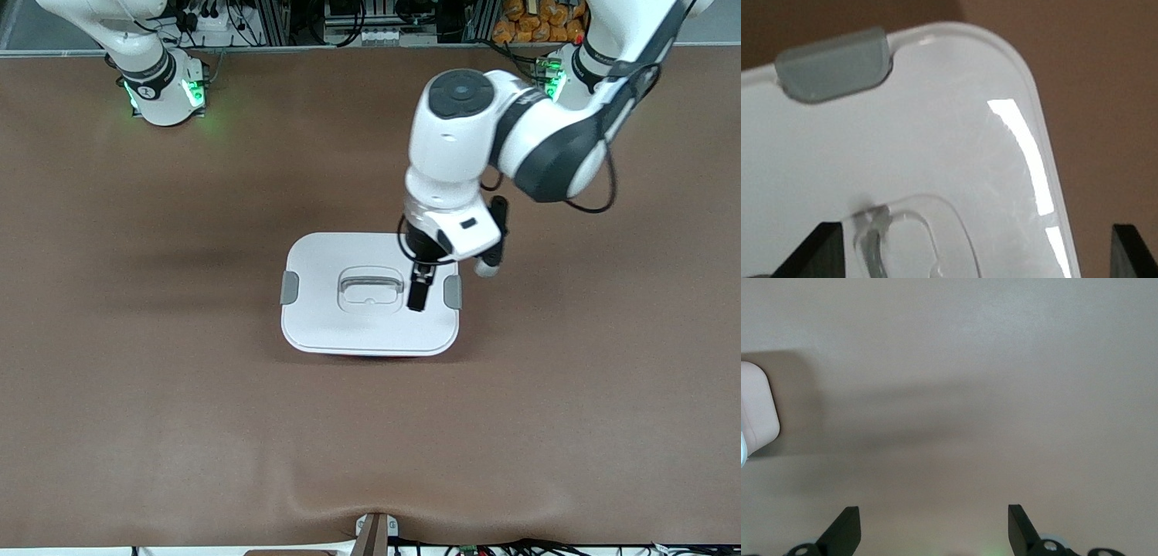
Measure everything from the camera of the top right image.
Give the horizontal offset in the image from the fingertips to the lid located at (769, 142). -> Probably 4.9 inches left.
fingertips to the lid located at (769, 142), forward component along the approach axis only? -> Estimated 3.8 inches.
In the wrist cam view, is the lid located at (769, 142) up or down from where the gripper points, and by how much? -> About 0.6 inches up.
